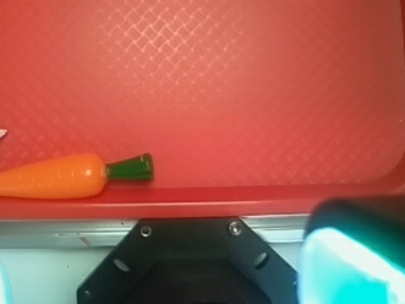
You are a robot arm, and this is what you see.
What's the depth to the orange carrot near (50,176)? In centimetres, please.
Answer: Around 25.5 cm.
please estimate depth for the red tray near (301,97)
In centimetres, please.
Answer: 29.3 cm or so.
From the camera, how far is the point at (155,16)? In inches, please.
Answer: It's 10.9 in away.
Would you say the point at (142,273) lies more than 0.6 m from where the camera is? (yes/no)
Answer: no
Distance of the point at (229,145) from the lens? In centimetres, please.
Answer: About 28.7 cm.
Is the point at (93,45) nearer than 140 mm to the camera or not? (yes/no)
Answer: no
